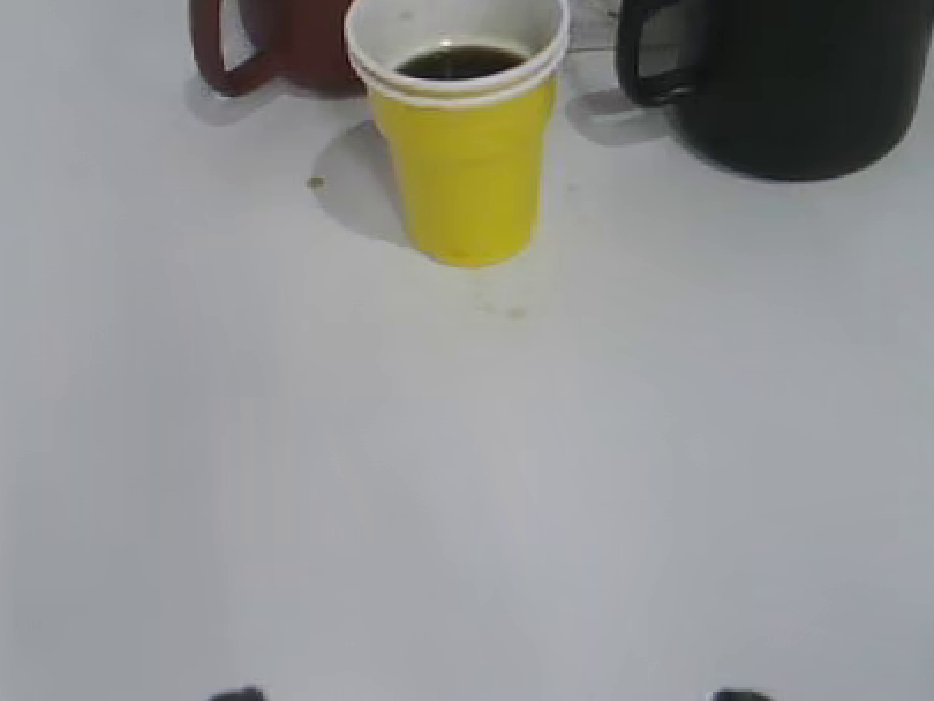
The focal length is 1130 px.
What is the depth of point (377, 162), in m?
0.448
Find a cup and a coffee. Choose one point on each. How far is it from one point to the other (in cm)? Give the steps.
Cup: at (464, 137), depth ≈ 35.3 cm
Coffee: at (453, 63), depth ≈ 39.2 cm
Difference across the image ≈ 3.7 cm
Depth difference = 39.2 − 35.3 = 3.9 cm
Total distance = √(difference across the image² + depth difference²) = √(3.7² + 3.9²) = 5.4 cm
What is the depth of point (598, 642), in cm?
30.9
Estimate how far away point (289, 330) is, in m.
0.394
